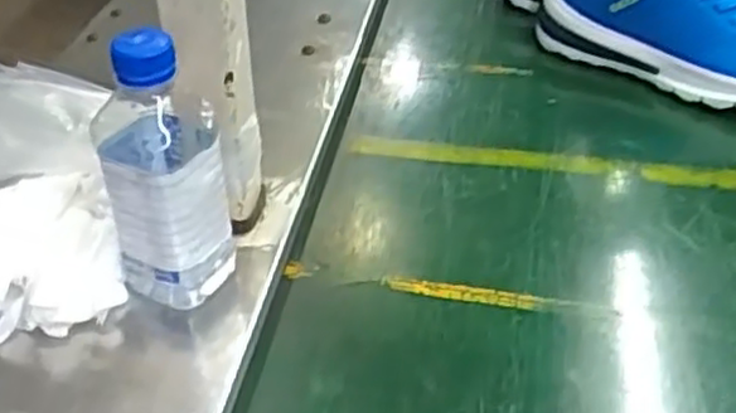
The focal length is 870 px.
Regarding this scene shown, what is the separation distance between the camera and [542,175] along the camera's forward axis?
2.129ft

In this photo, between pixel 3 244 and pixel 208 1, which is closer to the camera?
pixel 208 1

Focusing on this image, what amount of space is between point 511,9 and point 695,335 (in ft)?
1.448

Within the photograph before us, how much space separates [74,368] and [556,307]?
0.286 m

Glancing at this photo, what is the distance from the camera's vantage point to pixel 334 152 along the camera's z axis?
675mm

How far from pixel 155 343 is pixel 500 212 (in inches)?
10.09

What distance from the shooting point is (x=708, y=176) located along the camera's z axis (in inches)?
25.40

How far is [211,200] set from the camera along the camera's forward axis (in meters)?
0.483

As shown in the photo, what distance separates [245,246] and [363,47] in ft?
0.942

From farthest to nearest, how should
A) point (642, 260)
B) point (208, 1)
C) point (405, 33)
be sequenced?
point (405, 33) > point (642, 260) > point (208, 1)

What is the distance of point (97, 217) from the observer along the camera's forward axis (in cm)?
55.7

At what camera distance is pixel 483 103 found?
727 millimetres

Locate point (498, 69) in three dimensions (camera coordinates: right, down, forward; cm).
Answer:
(11.4, -12.1, 77.2)

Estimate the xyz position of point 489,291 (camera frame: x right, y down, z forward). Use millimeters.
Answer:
(75, 53, 557)

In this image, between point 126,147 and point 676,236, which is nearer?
point 126,147

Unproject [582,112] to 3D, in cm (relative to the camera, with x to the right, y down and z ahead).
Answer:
(17.6, -7.8, 73.0)

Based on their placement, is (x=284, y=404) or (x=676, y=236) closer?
(x=284, y=404)

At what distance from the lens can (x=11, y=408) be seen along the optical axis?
456 mm

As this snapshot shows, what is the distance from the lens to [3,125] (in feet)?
1.801

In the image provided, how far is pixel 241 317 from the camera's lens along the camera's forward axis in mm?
511

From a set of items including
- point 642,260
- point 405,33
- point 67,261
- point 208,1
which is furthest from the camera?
point 405,33

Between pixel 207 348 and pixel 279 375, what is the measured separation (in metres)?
0.044

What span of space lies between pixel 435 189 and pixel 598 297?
14.3 cm
